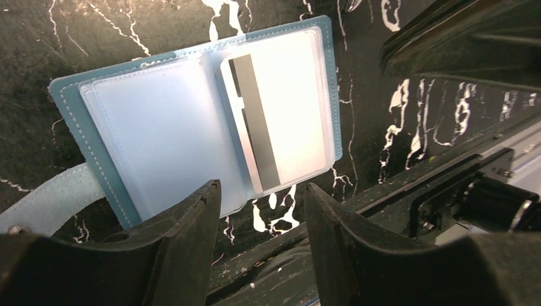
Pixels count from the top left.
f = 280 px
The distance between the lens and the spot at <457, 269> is 4 cm.
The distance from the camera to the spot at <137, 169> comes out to 14 cm.
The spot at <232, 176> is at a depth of 17 cm.
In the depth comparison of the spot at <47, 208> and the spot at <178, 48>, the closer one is the spot at <47, 208>.
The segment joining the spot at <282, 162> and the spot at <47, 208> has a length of 13 cm.
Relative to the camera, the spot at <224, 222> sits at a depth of 19 cm.
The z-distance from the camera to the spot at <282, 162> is 18 cm.
